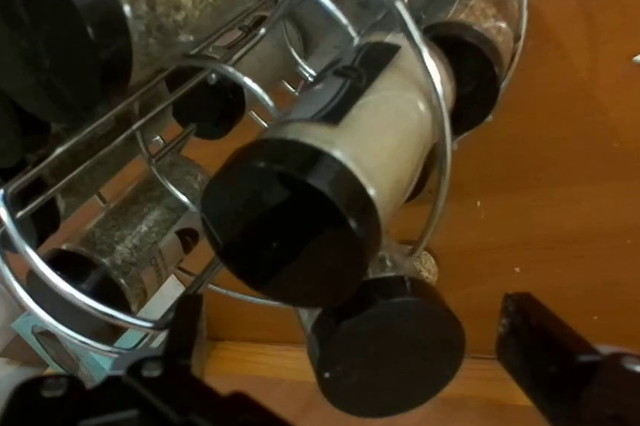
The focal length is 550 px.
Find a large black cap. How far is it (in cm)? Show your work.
Location: (289, 214)
Endpoints: (211, 177), (368, 264)
Size in the image = √((368 − 211)² + (264 − 177)²) = 179 px
True size ≈ 4.2 cm
Distance = focal length × true size / size in the image = 550 × 4.2 / 179 = 12.9 cm
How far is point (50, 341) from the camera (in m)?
0.566
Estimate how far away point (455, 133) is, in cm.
22.9
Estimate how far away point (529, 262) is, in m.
0.382
